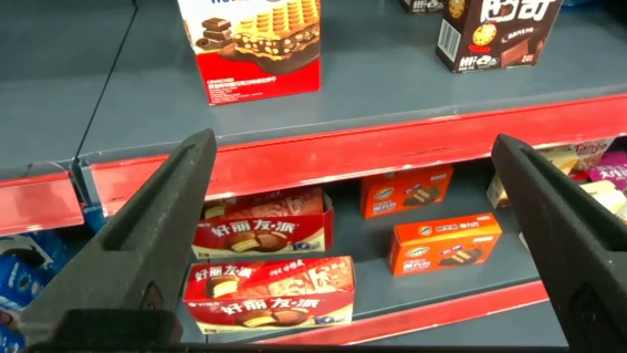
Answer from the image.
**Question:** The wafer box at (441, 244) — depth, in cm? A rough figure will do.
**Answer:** 57 centimeters

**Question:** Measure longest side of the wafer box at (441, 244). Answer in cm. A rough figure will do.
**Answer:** 18 centimeters

